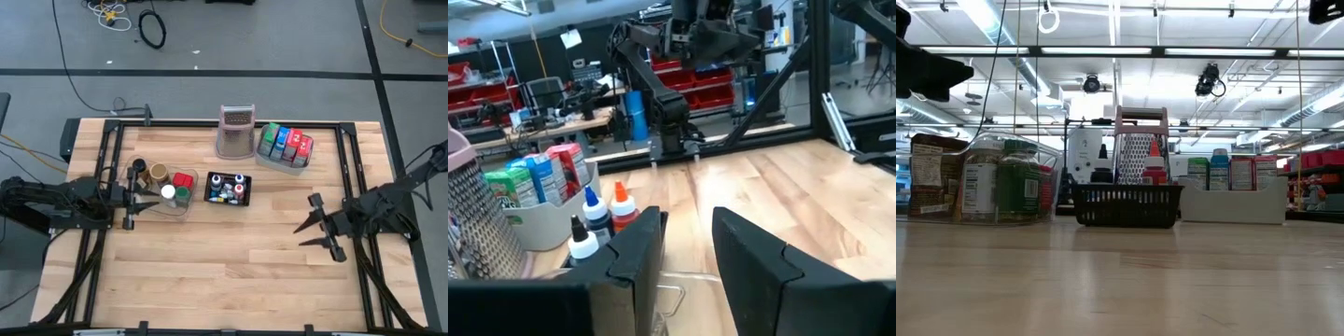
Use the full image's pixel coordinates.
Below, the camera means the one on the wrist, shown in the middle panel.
> How far ahead of your fingertips is the bottles at pixel (x=595, y=219), counting only the way the gripper faces?
Options: 704 millimeters | 230 millimeters | 403 millimeters
230 millimeters
> Check: the bottles at pixel (x=595, y=219) lies to the left of the end effector?
Options: No | Yes
Yes
